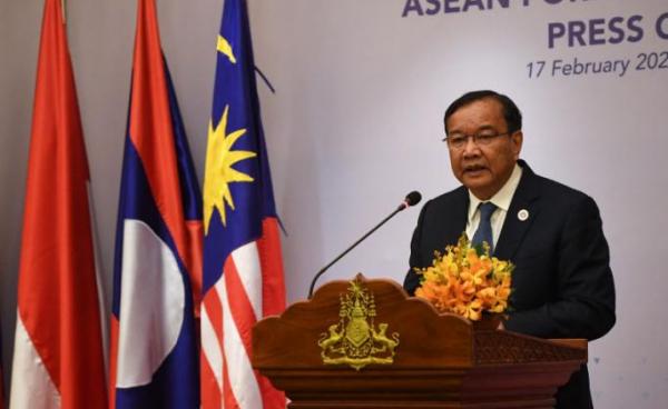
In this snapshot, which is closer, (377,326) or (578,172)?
(377,326)

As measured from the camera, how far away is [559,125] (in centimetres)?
838

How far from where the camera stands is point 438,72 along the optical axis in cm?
878

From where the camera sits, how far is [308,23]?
30.2 ft

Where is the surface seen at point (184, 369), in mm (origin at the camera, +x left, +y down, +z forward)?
(638, 704, 8686)

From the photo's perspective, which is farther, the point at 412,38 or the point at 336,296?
the point at 412,38

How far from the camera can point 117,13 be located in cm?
981

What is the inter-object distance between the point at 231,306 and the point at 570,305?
3121 mm

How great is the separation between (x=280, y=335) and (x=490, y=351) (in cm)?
53

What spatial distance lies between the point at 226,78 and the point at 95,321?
128cm

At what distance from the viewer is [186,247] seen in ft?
29.0

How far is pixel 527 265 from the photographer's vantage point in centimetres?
568

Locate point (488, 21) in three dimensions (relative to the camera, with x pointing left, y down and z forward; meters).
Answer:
(-0.65, -0.77, 8.61)

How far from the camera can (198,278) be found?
8.89 meters

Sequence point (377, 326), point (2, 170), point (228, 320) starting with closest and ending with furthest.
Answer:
point (377, 326) → point (228, 320) → point (2, 170)

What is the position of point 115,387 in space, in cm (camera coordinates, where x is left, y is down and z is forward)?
(93, 78, 866)

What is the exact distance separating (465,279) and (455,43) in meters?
4.47

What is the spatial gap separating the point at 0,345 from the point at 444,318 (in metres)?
5.81

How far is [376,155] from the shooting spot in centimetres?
894

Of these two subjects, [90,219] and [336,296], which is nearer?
[336,296]

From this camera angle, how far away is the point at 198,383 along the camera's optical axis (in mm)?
8790

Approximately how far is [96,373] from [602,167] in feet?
8.02

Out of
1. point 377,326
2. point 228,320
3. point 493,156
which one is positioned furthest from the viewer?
point 228,320
